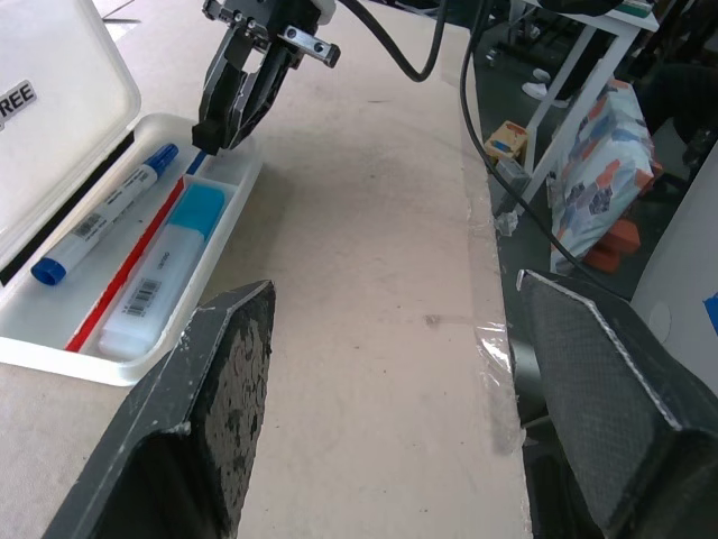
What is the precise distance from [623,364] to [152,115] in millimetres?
336

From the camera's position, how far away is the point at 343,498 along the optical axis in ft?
0.588

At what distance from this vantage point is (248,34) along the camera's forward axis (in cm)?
25.5

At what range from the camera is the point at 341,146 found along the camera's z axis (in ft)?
1.174

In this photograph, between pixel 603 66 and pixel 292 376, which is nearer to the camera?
pixel 292 376

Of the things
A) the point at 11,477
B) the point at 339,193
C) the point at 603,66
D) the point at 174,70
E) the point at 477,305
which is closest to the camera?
the point at 11,477

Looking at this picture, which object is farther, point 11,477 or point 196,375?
point 11,477

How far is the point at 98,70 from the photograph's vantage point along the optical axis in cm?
28.1

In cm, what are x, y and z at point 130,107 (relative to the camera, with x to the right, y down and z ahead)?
(-16.0, -11.5, 30.6)

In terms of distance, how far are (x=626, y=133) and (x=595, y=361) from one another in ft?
4.866

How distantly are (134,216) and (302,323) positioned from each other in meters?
0.125

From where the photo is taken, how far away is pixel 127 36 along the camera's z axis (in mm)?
421

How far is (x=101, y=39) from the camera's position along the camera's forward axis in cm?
27.4

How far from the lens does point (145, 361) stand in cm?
19.7

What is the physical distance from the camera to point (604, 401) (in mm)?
69

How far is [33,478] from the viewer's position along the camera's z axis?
0.163 m

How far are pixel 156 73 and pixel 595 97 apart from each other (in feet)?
4.232

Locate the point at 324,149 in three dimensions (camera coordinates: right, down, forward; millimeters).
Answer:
(-27, -96, 349)

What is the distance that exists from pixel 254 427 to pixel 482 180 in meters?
0.322

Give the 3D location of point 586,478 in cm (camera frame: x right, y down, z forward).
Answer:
(3.9, 3.6, 7.5)

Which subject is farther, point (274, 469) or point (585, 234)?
point (585, 234)

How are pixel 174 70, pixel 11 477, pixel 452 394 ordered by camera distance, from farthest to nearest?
pixel 174 70
pixel 452 394
pixel 11 477

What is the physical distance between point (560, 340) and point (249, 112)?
9.56 inches
